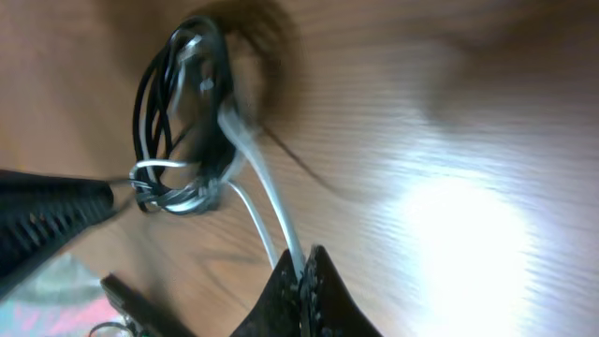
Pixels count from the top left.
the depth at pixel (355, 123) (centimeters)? about 14.4 cm
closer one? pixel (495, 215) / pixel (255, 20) pixel (495, 215)
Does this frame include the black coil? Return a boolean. true
